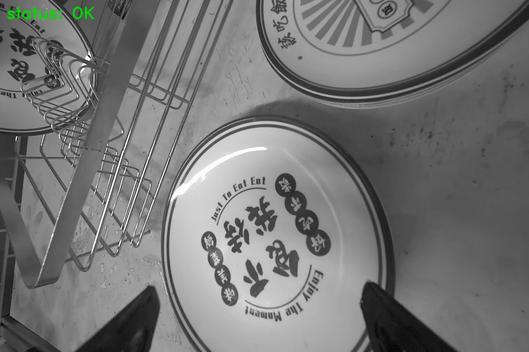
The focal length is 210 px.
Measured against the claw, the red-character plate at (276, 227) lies right.
